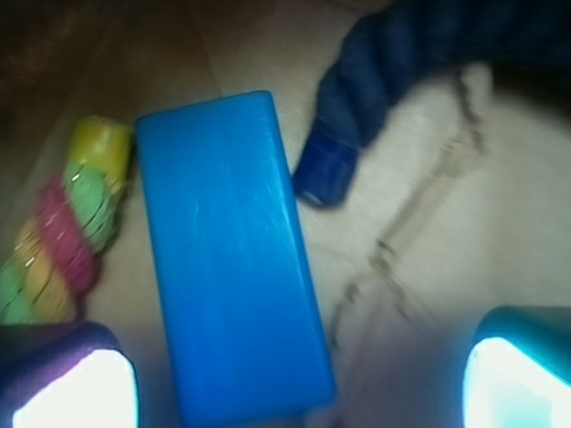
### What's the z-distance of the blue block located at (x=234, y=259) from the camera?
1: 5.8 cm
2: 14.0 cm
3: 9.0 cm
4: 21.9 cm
3

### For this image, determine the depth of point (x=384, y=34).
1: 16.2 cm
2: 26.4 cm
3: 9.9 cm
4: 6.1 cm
3

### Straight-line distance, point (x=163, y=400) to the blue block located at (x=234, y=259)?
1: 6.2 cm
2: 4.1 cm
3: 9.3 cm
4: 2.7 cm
2

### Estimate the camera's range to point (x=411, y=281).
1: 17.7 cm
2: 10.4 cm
2

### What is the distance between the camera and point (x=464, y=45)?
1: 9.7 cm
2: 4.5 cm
1

